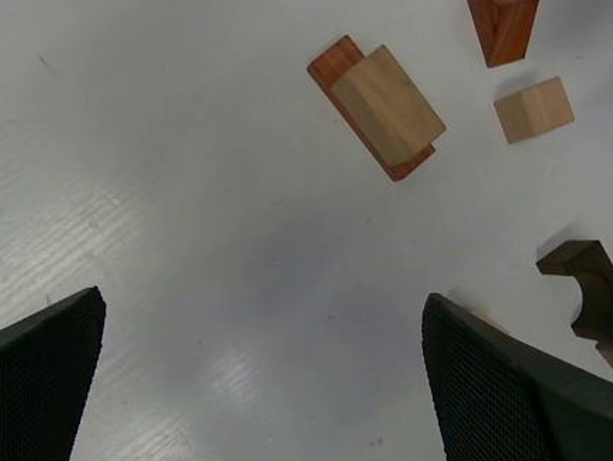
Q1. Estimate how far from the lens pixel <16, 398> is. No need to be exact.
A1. 0.10 metres.

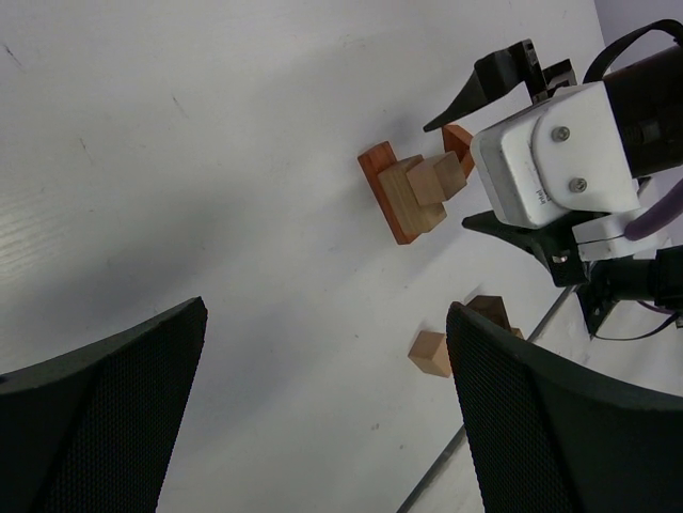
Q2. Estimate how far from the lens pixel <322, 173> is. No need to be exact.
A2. 0.34 metres.

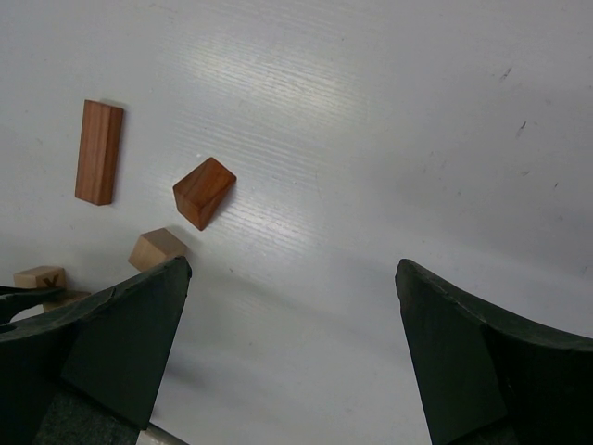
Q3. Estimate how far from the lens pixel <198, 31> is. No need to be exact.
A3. 0.29 metres.

